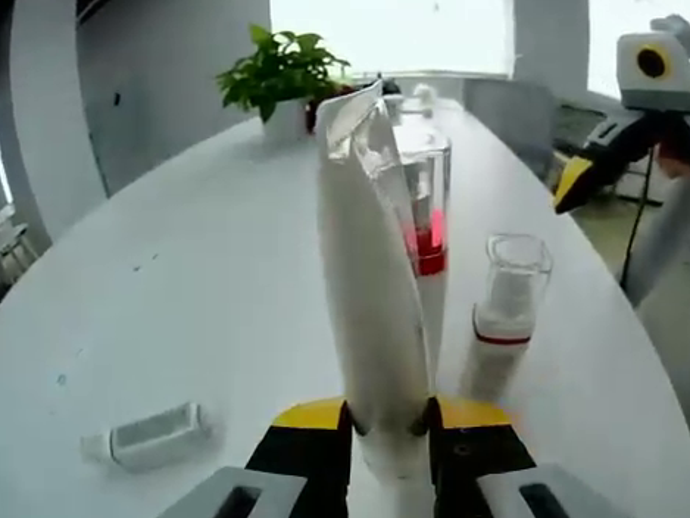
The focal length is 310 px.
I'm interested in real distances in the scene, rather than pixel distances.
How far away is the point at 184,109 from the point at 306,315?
261.2 cm

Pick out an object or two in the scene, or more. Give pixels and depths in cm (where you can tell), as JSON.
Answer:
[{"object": "tall white squeeze tube", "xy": [367, 271], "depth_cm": 7.2}, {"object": "white jar", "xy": [156, 433], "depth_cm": 15.8}, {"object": "small clear-capped white bottle", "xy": [503, 308]}]

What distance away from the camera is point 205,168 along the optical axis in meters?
0.788

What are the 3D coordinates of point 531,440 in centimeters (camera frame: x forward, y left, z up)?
(14.6, -11.5, -11.6)

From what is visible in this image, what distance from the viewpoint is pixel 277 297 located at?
0.296 m

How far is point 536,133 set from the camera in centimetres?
119.6

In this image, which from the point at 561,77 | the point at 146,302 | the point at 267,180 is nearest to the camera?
the point at 146,302

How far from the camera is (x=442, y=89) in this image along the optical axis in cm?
185.4

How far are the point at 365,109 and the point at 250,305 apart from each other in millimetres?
257

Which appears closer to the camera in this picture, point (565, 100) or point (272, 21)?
point (565, 100)

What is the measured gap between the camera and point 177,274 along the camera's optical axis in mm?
356

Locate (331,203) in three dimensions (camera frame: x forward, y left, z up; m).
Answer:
(0.069, 0.003, 0.012)

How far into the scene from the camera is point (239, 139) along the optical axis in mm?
1090

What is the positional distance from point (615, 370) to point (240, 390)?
296mm

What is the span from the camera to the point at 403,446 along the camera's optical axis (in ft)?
0.330

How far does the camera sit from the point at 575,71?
4.738 ft

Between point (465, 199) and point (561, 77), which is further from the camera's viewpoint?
point (561, 77)

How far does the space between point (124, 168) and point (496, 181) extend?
3225 millimetres
